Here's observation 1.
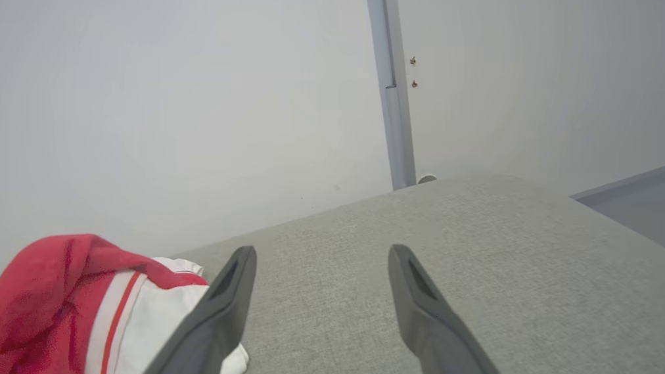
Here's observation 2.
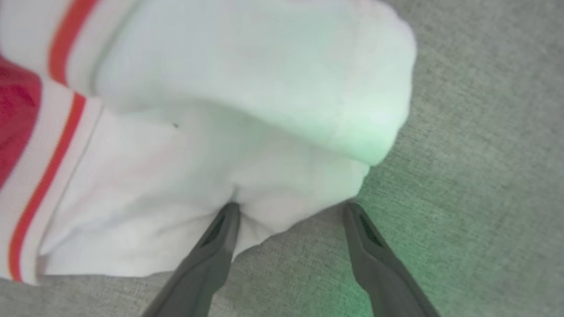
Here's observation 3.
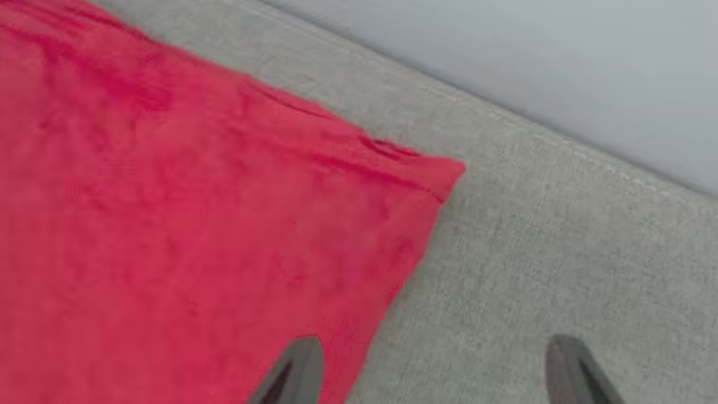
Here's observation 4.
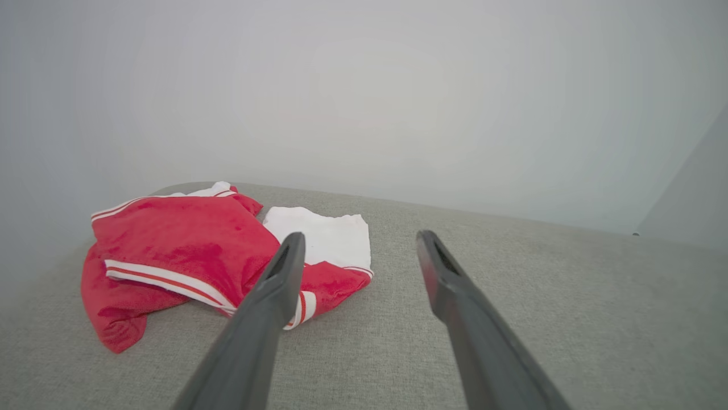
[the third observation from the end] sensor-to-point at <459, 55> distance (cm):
9.1
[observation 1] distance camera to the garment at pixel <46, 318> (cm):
17.6
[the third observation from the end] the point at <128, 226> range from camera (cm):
8.8
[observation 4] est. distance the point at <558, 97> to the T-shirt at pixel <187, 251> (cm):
63.3
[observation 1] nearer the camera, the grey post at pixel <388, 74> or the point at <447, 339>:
point at <447, 339>
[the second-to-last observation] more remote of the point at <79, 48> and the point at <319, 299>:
point at <79, 48>
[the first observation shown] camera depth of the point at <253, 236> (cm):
39.0
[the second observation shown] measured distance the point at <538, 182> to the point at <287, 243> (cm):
10.2
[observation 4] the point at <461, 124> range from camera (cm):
55.0
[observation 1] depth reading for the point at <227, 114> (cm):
49.5
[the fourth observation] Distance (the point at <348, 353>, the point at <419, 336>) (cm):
6.3
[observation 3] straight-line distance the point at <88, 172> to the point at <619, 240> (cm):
22.7
